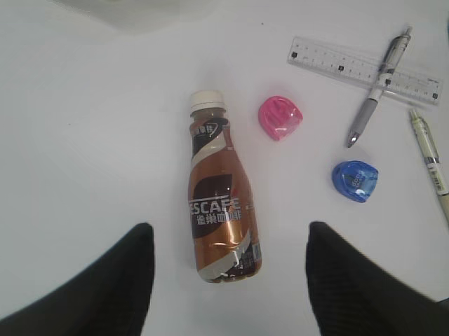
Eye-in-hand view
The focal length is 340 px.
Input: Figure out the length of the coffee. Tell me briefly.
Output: Best guess, 16.3 cm.
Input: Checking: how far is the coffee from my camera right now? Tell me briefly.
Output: Maybe 28.1 cm.
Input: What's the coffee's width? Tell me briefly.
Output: About 5.3 cm.
